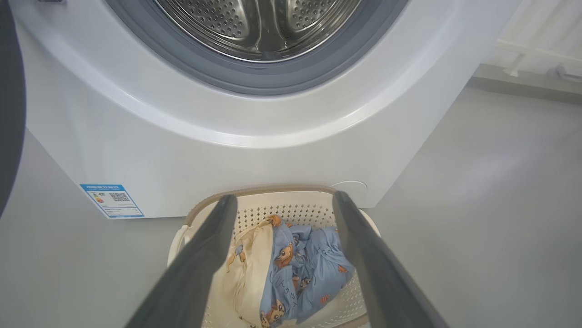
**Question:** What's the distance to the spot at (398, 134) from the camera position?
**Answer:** 14.7 inches

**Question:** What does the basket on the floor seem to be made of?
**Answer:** Cream-coloured plastic

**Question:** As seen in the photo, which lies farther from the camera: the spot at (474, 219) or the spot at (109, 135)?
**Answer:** the spot at (474, 219)

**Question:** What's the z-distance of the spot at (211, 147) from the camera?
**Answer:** 13.3 inches

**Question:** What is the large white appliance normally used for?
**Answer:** It is normally used for washing clothes.

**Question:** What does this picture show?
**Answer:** A two-fingered gripper is above a cream basket holding blue and cream patterned fabric, in front of a white front-loading washing machine with its door open.

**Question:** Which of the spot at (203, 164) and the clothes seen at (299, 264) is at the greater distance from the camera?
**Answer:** the clothes seen at (299, 264)

